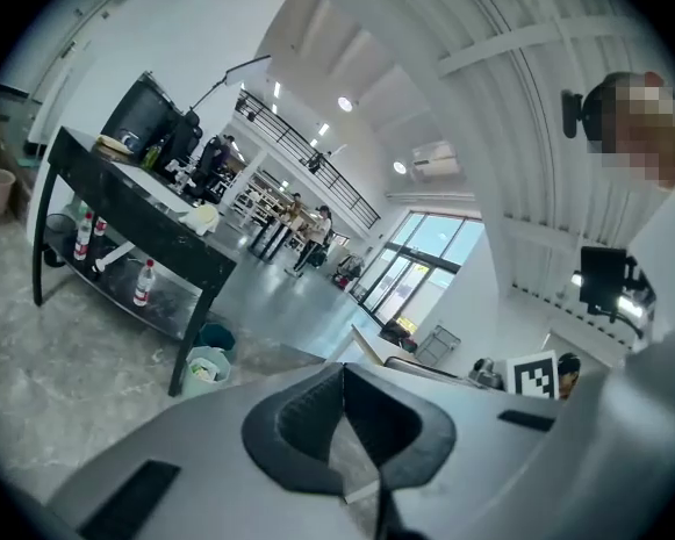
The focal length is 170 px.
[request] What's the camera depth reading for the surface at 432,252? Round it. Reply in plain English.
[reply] Relative to the camera, the surface at 432,252 sits at a depth of 16 feet.
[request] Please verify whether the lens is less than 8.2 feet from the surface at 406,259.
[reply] No
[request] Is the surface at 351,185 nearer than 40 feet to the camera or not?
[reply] Yes
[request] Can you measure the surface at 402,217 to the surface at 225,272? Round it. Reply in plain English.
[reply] The distance separating the surface at 402,217 and the surface at 225,272 is roughly 23 feet.
